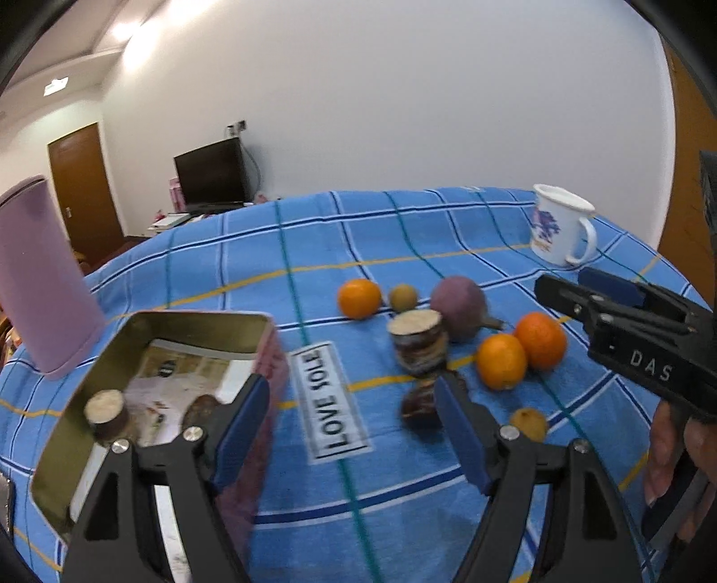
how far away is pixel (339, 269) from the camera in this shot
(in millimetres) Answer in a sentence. Seen from the camera, pixel (339, 269) lies at a depth of 300 mm.
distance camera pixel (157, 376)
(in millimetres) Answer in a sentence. The depth of pixel (157, 376) is 189 mm.
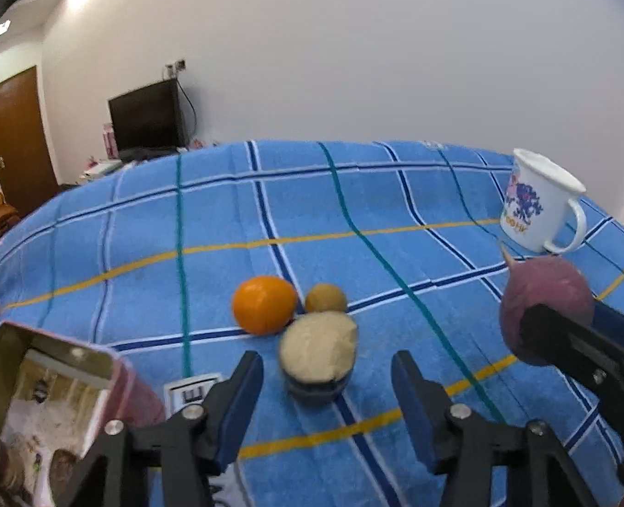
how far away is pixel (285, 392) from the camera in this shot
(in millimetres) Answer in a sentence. Seen from the camera, pixel (285, 392) lies at a depth of 135 mm.
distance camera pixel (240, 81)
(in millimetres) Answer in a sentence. The depth of pixel (240, 81) is 1241 mm.
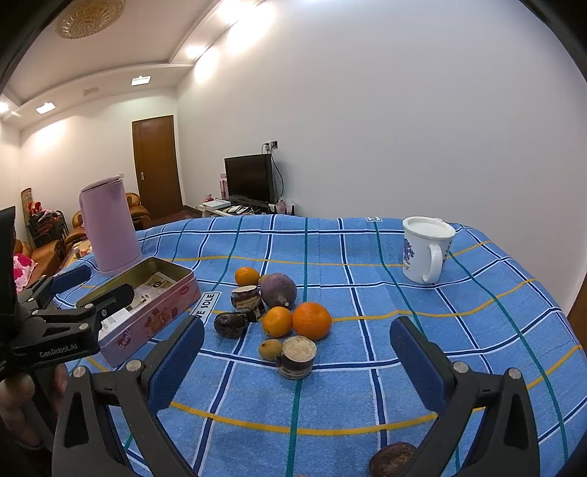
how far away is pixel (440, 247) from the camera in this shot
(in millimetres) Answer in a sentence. Seen from the camera, pixel (440, 247) lies at a depth of 309 mm.
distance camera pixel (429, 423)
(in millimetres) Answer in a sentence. The depth of pixel (429, 423) is 132 mm.
